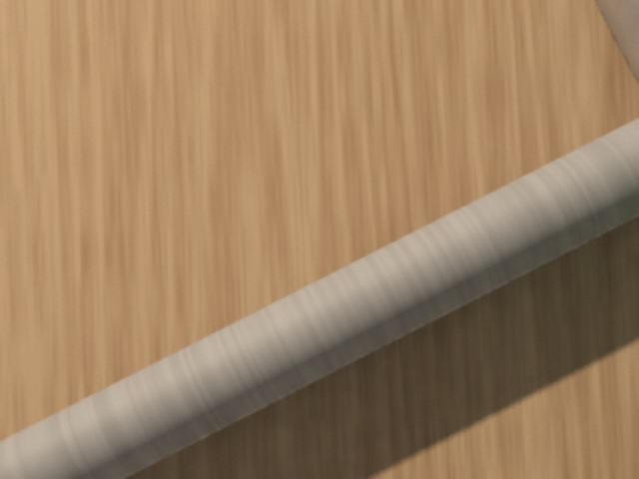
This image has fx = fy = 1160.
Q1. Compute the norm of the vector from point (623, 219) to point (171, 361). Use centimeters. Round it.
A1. Straight line: 13 cm.

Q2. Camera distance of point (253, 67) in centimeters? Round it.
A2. 35 cm from the camera.

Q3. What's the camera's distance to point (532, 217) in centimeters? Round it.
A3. Its depth is about 32 cm.

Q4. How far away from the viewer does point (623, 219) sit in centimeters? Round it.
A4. Its depth is about 33 cm.

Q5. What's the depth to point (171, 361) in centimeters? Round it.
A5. It's 32 cm away.

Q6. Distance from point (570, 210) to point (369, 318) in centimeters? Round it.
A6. Around 6 cm.

